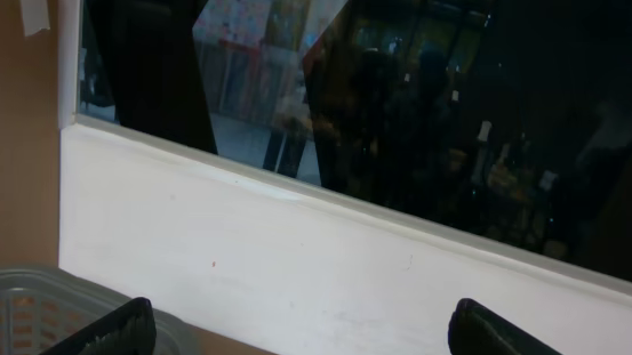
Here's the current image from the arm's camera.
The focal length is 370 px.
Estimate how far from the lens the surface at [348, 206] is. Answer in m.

0.682 metres

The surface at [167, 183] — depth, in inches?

27.2 inches

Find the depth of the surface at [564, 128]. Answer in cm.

63.0 centimetres

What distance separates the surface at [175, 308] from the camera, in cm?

78.4 centimetres

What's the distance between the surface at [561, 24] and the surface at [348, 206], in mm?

439 millimetres

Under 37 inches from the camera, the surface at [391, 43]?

Yes

